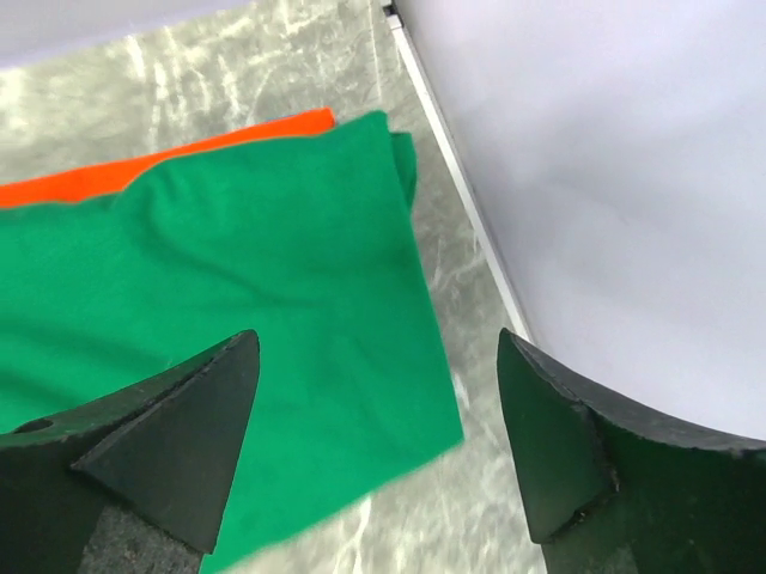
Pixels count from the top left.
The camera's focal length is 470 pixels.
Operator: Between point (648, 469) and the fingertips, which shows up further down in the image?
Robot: point (648, 469)
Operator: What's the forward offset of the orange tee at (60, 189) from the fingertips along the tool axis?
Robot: approx. 10.6 cm
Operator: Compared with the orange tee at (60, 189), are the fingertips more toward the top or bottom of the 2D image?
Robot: bottom
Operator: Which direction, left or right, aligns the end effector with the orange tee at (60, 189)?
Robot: left
